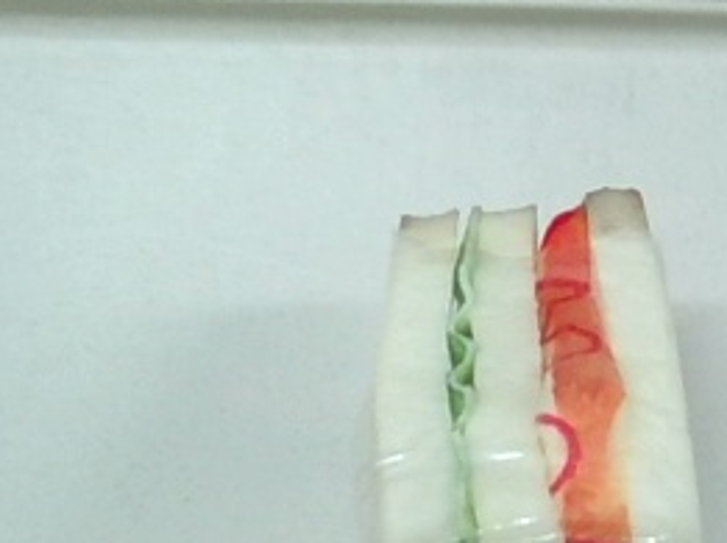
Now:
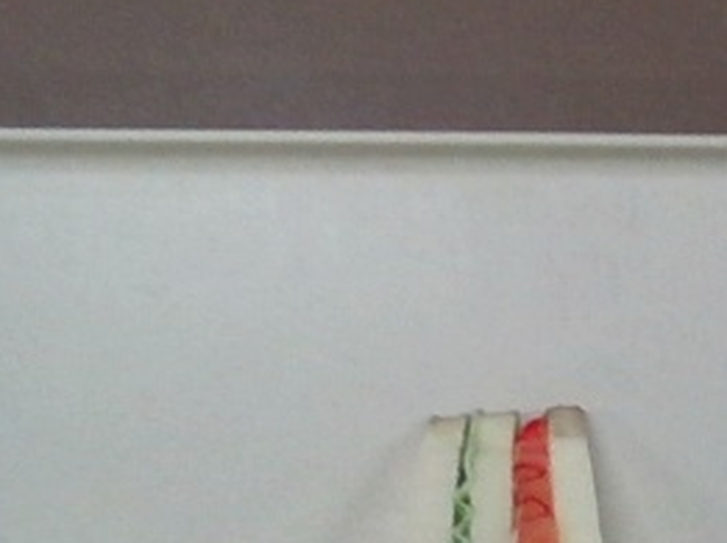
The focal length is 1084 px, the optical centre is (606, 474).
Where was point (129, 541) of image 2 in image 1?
[40, 470]
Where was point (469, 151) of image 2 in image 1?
[439, 18]
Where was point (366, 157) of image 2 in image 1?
[318, 23]
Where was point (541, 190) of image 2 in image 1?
[524, 65]
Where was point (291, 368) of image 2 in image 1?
[229, 271]
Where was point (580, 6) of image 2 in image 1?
out of view
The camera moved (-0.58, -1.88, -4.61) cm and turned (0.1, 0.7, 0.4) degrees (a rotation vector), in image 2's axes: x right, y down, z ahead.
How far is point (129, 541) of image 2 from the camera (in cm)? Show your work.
In image 1: (40, 470)
Lens distortion: small
With the camera's turn undone = (40, 470) rotated by (-0.1, -0.7, -0.4) degrees = (23, 476)
Parallax in x = 23 - 129 = -106 px
Pixels from centre = 23 - 606 = -583 px
Depth = (focal length * move right - pixels from centre * move ahead) / parallax = (1084 * (-0.58) - (-583) * (-4.61)) / (-106) = (-628.72 - 2687.63) / (-106) = -3316.35 / (-106) = 31.3 cm
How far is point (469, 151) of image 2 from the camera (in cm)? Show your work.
In image 1: (439, 18)
Lens distortion: small
With the camera's turn undone = (439, 18) rotated by (-0.1, -0.7, -0.4) degrees = (422, 21)
Parallax in y = 21 - 151 = -130 px
Pixels from centre = 21 - 474 = -453 px
Depth = (focal length * move down - pixels from centre * move ahead) / parallax = (1084 * (-1.88) - (-453) * (-4.61)) / (-130) = (-2037.92 - 2088.33) / (-130) = -4126.25 / (-130) = 31.7 cm
